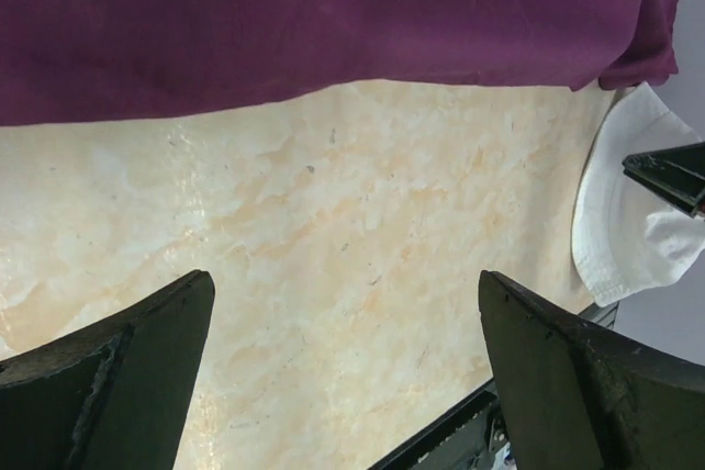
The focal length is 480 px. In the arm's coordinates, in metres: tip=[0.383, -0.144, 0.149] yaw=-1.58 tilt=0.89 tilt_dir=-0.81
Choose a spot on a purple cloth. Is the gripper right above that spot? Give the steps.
Purple cloth: at (31, 33)
Where the gripper would land: (172, 188)
Gap right in the image ≈ -0.057 m
Gap up in the image ≈ 0.071 m
Image right, in the arm's axes = (cos(yaw), sin(yaw)) = (cos(-1.58), sin(-1.58)) = (-0.009, -1.000)
Image up, in the arm's axes = (-sin(yaw), cos(yaw)) = (1.000, -0.009)
Move = gap right × image right + gap up × image up = -0.057 × (-0.009, -1.000) + 0.071 × (1.000, -0.009) = (0.072, 0.056) m
New position = tip + move = (0.383, -0.144) + (0.072, 0.056) = (0.455, -0.088) m
Distance to move = √(0.072² + 0.056²) = 0.091 m
Lined up (within 0.02 m)? 0.091 ≥ 0.02, so no
